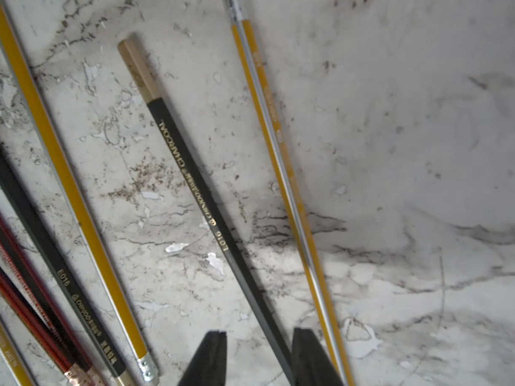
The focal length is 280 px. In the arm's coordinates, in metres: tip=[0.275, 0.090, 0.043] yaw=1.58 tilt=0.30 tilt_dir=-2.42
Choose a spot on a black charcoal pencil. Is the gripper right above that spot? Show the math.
Black charcoal pencil: pixel (195, 182)
Where the gripper would land: (270, 284)
Offset right in the picture ≈ -0.033 m
Offset up in the picture ≈ 0.045 m
Picture right, in the arm's axes = (cos(yaw), sin(yaw)) = (cos(1.58), sin(1.58)) = (-0.009, 1.000)
Picture up, in the arm's axes = (-sin(yaw), cos(yaw)) = (-1.000, -0.009)
Move = offset right × picture right + offset up × picture up = -0.033 × (-0.009, 1.000) + 0.045 × (-1.000, -0.009) = (-0.045, -0.033) m
Goal = tip + move = (0.275, 0.090) + (-0.045, -0.033) = (0.230, 0.057) m
Distance to move = √((-0.045)² + (-0.033)²) = 0.056 m
Lined up (within 0.02 m)? 0.056 ≥ 0.02, so no
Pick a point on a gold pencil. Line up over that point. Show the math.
Gold pencil: pixel (282, 182)
Where the gripper would land: (270, 284)
Offset right in the picture ≈ 0.004 m
Offset up in the picture ≈ 0.046 m
Picture right, in the arm's axes = (cos(yaw), sin(yaw)) = (cos(1.58), sin(1.58)) = (-0.009, 1.000)
Picture up, in the arm's axes = (-sin(yaw), cos(yaw)) = (-1.000, -0.009)
Move = offset right × picture right + offset up × picture up = 0.004 × (-0.009, 1.000) + 0.046 × (-1.000, -0.009) = (-0.046, 0.004) m
Goal = tip + move = (0.275, 0.090) + (-0.046, 0.004) = (0.229, 0.094) m
Distance to move = √((-0.046)² + 0.004²) = 0.046 m
Lined up to begin with (within 0.02 m)? 0.046 ≥ 0.02, so no
